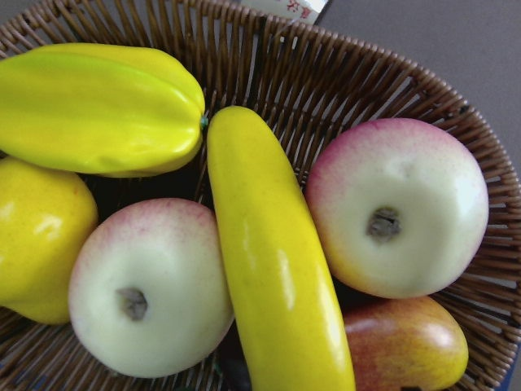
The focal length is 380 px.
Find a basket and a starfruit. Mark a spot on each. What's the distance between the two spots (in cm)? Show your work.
Basket: pixel (315, 81), depth ≈ 20.0 cm
Starfruit: pixel (107, 110), depth ≈ 16.2 cm
Difference across the image ≈ 9.8 cm
Depth difference = 20.0 - 16.2 = 3.8 cm
Distance = √(difference across the image² + depth difference²) = √(9.8² + 3.8²) = 10.5 cm
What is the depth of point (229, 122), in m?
0.178
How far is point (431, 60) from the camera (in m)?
0.223
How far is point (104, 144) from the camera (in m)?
0.161
